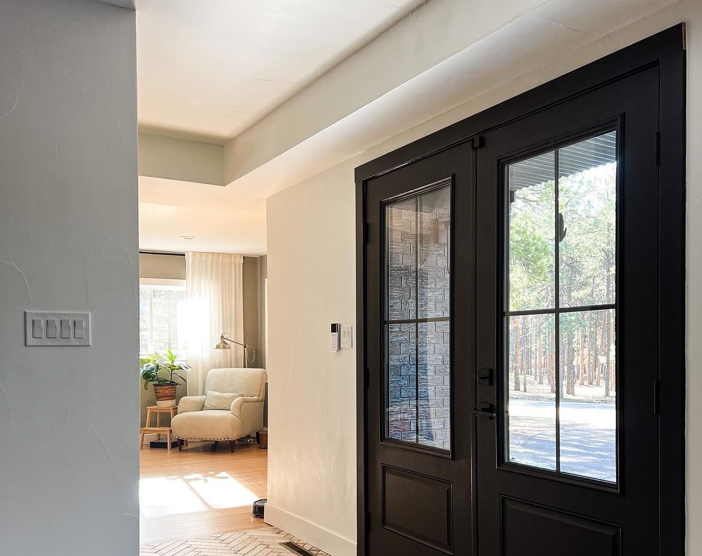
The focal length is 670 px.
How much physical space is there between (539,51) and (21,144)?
65.9 inches

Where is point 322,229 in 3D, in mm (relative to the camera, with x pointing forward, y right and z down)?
(3832, -160, -275)

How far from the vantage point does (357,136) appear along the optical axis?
319 centimetres

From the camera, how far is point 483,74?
7.99 ft

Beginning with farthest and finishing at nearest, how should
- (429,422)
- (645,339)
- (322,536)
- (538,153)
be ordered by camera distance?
(322,536) → (429,422) → (538,153) → (645,339)

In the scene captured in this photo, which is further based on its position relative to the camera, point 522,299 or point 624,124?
point 522,299

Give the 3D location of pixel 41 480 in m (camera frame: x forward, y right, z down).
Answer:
(2.00, -0.92, 0.60)

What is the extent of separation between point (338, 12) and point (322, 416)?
2211mm

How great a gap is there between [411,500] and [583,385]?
1146 millimetres

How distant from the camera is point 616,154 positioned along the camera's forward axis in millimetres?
2094

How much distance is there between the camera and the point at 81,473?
2.06 meters

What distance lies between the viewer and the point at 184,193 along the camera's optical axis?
175 inches

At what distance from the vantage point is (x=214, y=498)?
502 centimetres

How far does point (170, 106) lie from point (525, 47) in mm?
1975

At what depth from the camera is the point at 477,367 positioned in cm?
261

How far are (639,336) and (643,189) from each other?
1.43 feet

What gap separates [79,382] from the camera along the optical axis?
2086 millimetres

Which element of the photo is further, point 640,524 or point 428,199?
point 428,199

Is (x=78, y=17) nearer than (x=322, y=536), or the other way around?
(x=78, y=17)

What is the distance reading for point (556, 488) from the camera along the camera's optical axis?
2.25 metres

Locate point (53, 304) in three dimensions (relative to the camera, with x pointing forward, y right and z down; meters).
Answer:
(2.06, -0.92, 0.08)

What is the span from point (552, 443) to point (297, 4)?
1778 millimetres

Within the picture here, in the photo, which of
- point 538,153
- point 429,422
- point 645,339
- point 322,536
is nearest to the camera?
point 645,339
